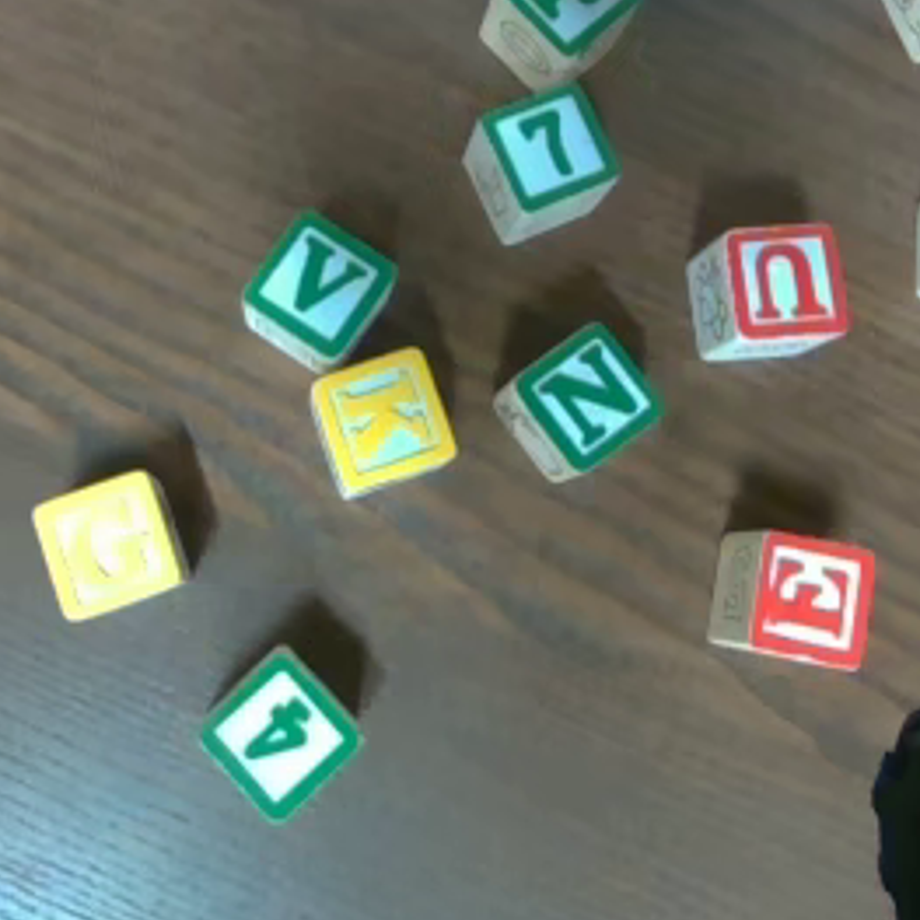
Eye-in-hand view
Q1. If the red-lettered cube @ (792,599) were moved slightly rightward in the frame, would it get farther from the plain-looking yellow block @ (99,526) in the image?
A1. yes

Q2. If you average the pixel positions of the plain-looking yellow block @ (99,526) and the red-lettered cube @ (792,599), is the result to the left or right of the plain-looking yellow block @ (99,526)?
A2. right

